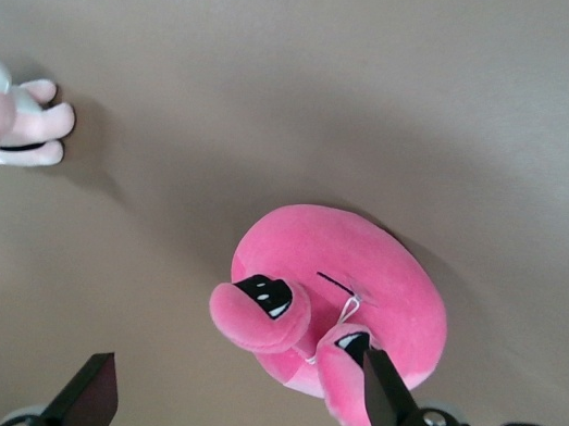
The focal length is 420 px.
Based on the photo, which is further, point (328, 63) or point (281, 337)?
point (328, 63)

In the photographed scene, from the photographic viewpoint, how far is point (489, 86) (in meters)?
0.350

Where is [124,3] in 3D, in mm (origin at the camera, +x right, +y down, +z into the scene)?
(-191, -250, 487)

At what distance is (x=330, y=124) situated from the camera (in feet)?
1.346

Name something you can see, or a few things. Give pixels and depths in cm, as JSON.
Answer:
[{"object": "toy", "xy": [363, 289], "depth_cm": 29.6}]

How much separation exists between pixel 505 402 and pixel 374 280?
0.656 feet

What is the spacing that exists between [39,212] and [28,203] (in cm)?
2.7

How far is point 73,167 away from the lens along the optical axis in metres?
0.564

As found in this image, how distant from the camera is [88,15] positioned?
51.3 cm

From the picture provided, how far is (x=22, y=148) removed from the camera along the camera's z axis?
0.525 meters

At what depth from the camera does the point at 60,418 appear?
0.111 metres

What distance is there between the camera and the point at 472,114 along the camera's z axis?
0.359 meters

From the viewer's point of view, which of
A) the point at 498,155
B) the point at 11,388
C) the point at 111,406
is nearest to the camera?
the point at 111,406

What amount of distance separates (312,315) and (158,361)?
0.353 metres

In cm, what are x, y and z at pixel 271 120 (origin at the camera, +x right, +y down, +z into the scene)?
(-1.4, -9.6, 43.5)

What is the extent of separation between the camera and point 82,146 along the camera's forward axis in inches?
21.68

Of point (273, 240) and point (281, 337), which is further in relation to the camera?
point (273, 240)

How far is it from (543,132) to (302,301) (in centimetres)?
24.0
